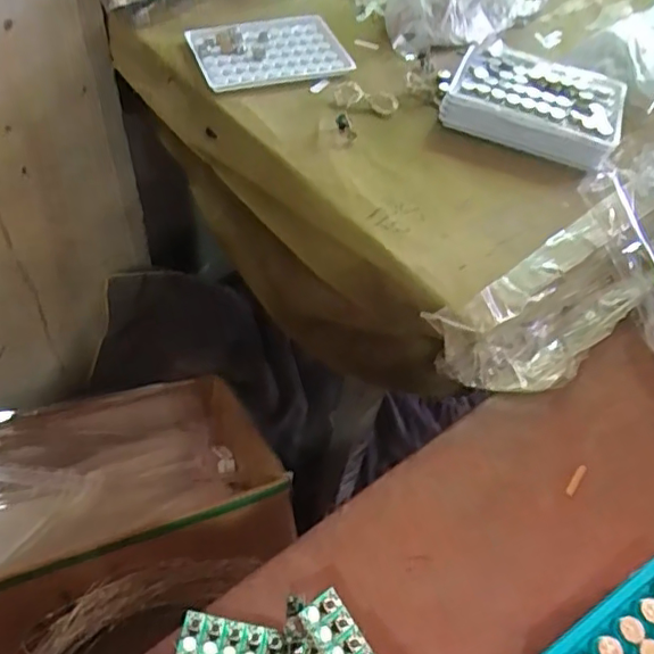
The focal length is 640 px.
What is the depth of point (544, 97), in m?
0.49
